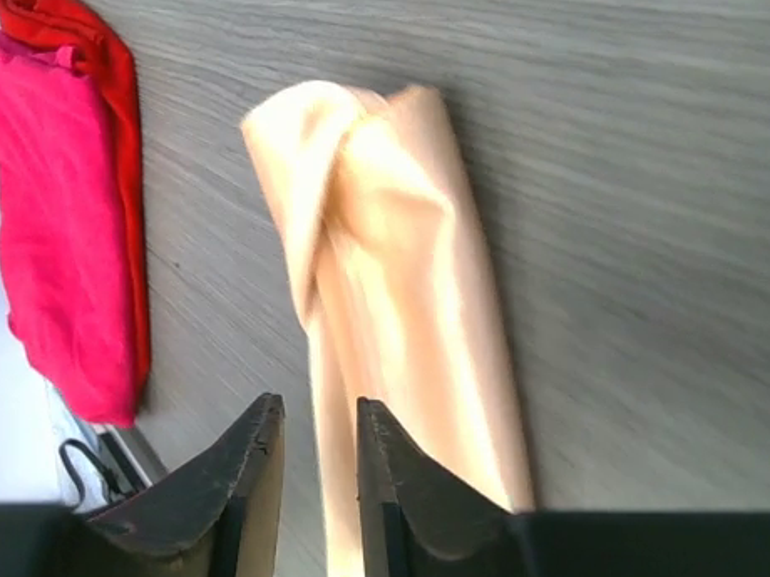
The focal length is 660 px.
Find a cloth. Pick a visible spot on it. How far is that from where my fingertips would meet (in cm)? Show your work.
Where the fingertips would meet: at (316, 413), depth ≈ 14.9 cm
Cloth: at (64, 268), depth ≈ 48.3 cm
Ahead = object depth − fingertip depth = 48.3 − 14.9 = 33.4 cm
Right of the fingertips ≈ -19.2 cm
Down from the fingertips ≈ -6.6 cm
Straight-line distance = √(ahead² + right² + down²) = √(33.4² + (-19.2)² + (-6.6)²) = 39.1 cm
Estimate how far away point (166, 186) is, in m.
0.362
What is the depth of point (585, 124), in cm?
15.5
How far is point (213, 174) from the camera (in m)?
0.315
